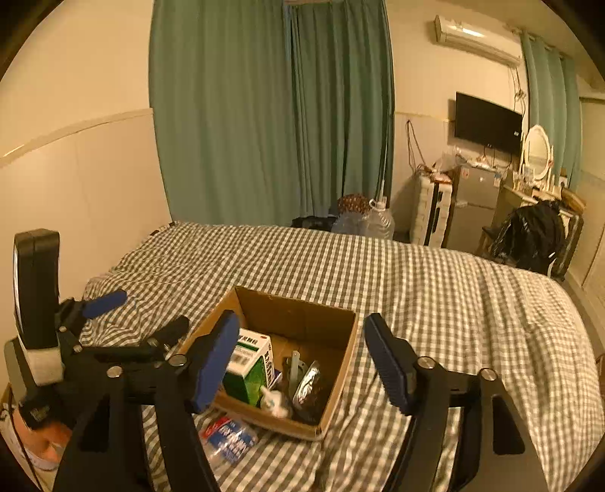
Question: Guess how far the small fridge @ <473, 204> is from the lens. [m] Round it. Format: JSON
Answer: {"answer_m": 1.47}

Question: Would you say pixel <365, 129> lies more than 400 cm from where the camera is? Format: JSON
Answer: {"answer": false}

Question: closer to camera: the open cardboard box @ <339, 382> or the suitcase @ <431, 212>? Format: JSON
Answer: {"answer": "open cardboard box"}

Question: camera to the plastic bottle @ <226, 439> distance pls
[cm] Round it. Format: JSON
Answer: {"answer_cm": 22}

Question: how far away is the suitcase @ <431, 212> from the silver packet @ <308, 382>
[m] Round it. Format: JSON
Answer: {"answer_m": 1.73}

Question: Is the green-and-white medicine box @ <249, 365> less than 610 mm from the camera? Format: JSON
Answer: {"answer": true}

